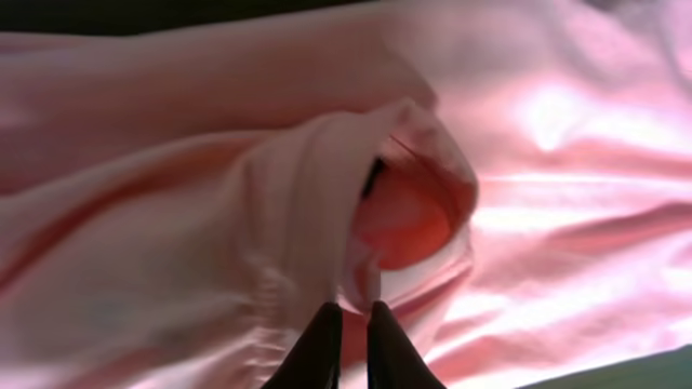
Q: What's the distance from my viewpoint to the point at <657, 151> (mm)? Reply in plain English.
A: I'd say 129 mm.
Q: Camera-to-point at <553, 284> range (mm)? Reply in plain English.
A: 134 mm.
Q: Camera-to-point at <120, 345> range (mm)? Reply in plain English.
A: That's 95 mm.
Q: Which is the more faraway one, the point at <513, 184> or the point at <237, 79>? Reply in plain English.
A: Looks like the point at <513, 184>.
Q: Could you check which is nearer to the camera, the point at <200, 361> or the point at <482, 292>? Reply in plain English.
A: Looks like the point at <200, 361>.
